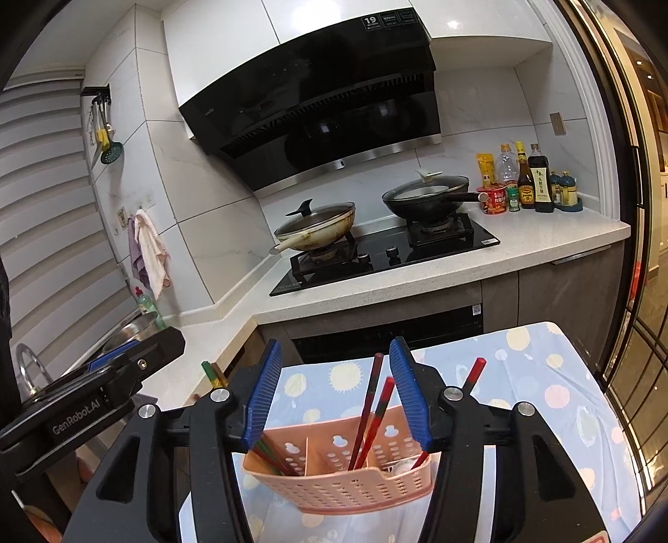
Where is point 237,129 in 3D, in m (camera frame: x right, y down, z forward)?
(-0.359, -0.552, 0.779)

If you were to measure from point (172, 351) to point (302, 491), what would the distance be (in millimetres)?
207

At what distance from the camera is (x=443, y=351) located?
436 millimetres

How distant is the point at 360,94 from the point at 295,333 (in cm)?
84.5

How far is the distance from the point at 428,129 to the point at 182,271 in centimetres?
108.8

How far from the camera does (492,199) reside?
2.852 feet

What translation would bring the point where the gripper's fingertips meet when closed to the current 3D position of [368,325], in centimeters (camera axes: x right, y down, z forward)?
(9.3, 9.2, 60.2)

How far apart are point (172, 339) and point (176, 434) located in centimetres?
8.0

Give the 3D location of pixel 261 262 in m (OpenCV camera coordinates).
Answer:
(-0.341, -0.086, 1.164)

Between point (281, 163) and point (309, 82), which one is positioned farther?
point (281, 163)

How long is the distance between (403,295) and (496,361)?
0.32 m

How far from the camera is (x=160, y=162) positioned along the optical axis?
25.32 inches

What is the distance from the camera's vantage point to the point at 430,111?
0.81 metres

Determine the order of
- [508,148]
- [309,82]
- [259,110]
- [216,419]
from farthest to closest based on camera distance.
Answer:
[508,148], [259,110], [309,82], [216,419]

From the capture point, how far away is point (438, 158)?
1002mm

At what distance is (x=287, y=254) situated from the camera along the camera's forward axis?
1.32 metres

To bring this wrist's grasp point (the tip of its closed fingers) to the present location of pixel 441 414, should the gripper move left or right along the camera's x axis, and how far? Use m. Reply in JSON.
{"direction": "right", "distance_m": 0.032}

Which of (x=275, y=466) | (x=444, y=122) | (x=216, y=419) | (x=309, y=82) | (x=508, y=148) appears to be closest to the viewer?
(x=216, y=419)

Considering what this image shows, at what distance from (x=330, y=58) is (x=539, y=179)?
2.792 feet

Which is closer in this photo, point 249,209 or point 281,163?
point 281,163

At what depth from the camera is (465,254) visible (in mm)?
671

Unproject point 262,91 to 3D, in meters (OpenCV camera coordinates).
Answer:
(-0.245, -0.637, 0.674)

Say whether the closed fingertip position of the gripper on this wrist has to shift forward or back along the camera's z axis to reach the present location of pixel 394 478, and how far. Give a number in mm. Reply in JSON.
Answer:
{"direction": "forward", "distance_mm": 63}

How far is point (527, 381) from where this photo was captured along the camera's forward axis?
0.31m

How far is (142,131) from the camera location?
0.58 m

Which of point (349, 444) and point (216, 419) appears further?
point (349, 444)

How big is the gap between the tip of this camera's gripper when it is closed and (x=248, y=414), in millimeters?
65
